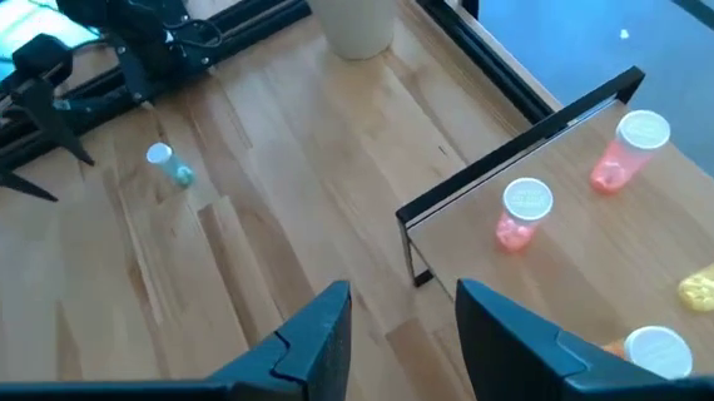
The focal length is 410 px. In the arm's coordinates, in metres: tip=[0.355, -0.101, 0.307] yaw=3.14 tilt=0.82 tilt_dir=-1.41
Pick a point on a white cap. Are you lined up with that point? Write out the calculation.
White cap: at (657, 348)
Where the gripper would land if it went straight down: (438, 385)
Offset right in the image ~ 0.106 m
Offset up in the image ~ -0.001 m
Image right, in the arm's axes = (cos(yaw), sin(yaw)) = (cos(3.14), sin(3.14)) = (-1.000, 0.002)
Image up, in the arm's axes = (-sin(yaw), cos(yaw)) = (-0.002, -1.000)
Move = offset right * image right + offset up * image up = 0.106 * (-1.000, 0.002) + (-0.001) * (-0.002, -1.000) = (-0.106, 0.001) m
New position = tip + move = (0.355, -0.101) + (-0.106, 0.001) = (0.249, -0.100) m
Length of the move = sqrt((-0.106)**2 + 0.001**2) = 0.106 m
Lined up (within 0.02 m)? 0.106 >= 0.02, so no
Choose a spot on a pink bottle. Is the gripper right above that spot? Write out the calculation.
Pink bottle: at (643, 129)
Where the gripper would land if it went straight down: (438, 385)
Offset right in the image ~ 0.131 m
Offset up in the image ~ 0.121 m
Image right, in the arm's axes = (cos(yaw), sin(yaw)) = (cos(3.14), sin(3.14)) = (-1.000, 0.002)
Image up, in the arm's axes = (-sin(yaw), cos(yaw)) = (-0.002, -1.000)
Move = offset right * image right + offset up * image up = 0.131 * (-1.000, 0.002) + 0.121 * (-0.002, -1.000) = (-0.131, -0.121) m
New position = tip + move = (0.355, -0.101) + (-0.131, -0.121) = (0.224, -0.222) m
Length of the move = sqrt((-0.131)**2 + (-0.121)**2) = 0.178 m
Lined up (within 0.02 m)? 0.178 >= 0.02, so no
